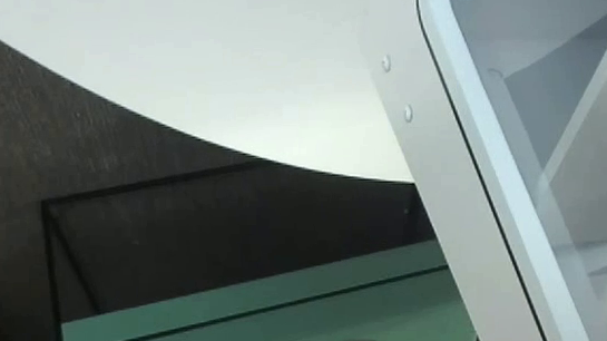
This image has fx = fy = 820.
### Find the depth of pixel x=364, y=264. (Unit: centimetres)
154.2 cm

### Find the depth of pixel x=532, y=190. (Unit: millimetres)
283 mm

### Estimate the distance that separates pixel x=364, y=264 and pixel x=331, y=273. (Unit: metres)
0.066 m

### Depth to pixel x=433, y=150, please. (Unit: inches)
13.5 in

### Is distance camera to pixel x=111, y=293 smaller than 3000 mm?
yes

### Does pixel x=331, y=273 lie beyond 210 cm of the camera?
no

